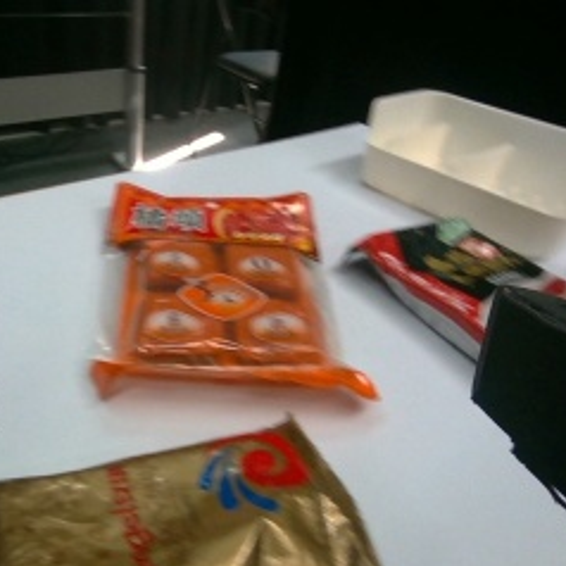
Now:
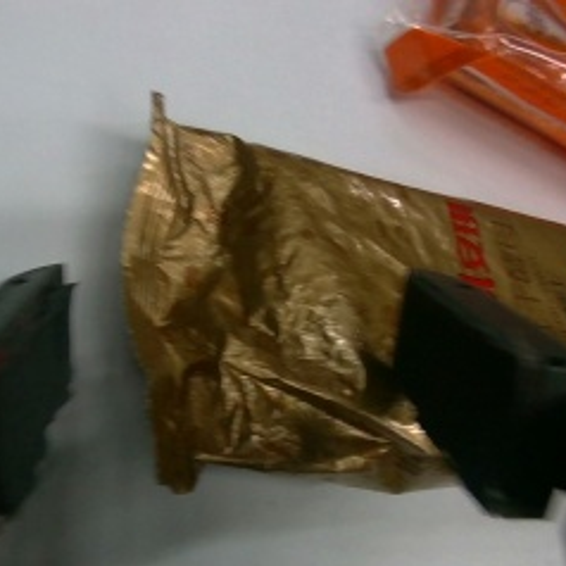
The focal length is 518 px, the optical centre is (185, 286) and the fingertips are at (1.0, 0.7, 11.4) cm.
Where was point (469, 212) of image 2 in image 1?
[122, 468]
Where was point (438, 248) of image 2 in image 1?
[99, 501]
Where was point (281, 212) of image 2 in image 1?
out of view
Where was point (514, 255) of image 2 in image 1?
[153, 483]
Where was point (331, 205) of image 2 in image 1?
[29, 504]
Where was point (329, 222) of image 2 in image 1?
[25, 516]
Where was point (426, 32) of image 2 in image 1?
[103, 360]
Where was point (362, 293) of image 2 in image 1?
[39, 551]
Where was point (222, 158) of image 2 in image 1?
out of view
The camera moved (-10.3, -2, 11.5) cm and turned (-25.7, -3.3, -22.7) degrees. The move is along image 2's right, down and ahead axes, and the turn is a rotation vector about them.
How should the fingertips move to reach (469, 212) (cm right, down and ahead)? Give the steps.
In image 1: (122, 468)
Lens distortion: small
With the camera's turn undone = (122, 468) rotated by (25.7, 3.3, 22.7) degrees = (136, 203)
Shift in x = 136 - 469 = -333 px
Pixels from centre = 136 - 185 = -49 px
Depth = (focal length × move right - pixels from centre × move ahead) / shift = (518 × (-10.3) - (-49) × 11.5) / (-333) = (-5335.4 - (-563.5)) / (-333) = -4771.9 / (-333) = 14.3 cm
Right of the camera = (x - centre x) × depth / focal length = (469 - 185) × 14.3 / 518 = 7.8 cm
Down from the camera = (y - centre y) × depth / focal length = (212 - 286) × 14.3 / 518 = -2.0 cm
From the fingertips = (right, down, depth) - fingertips = (7.8, -2.0, 14.3) - (1.0, 0.7, 11.4) = (6.8, -2.7, 2.9) cm
Between the fingers? no
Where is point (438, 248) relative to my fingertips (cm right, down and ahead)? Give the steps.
In image 1: (99, 501)
Lens distortion: small
With the camera's turn undone = (99, 501) rotated by (25.7, 3.3, 22.7) degrees = (107, 222)
Shift in x = 107 - 438 = -331 px
Pixels from centre = 107 - 185 = -78 px
Depth = (focal length × move right - pixels from centre × move ahead) / shift = (518 × (-10.3) - (-78) × 11.5) / (-331) = (-5335.4 - (-897)) / (-331) = -4438.4 / (-331) = 13.4 cm
Right of the camera = (x - centre x) × depth / focal length = (438 - 185) × 13.4 / 518 = 6.5 cm
Down from the camera = (y - centre y) × depth / focal length = (248 - 286) × 13.4 / 518 = -1.0 cm
From the fingertips = (right, down, depth) - fingertips = (6.5, -1.0, 13.4) - (1.0, 0.7, 11.4) = (5.5, -1.7, 2.0) cm
Between the fingers? no
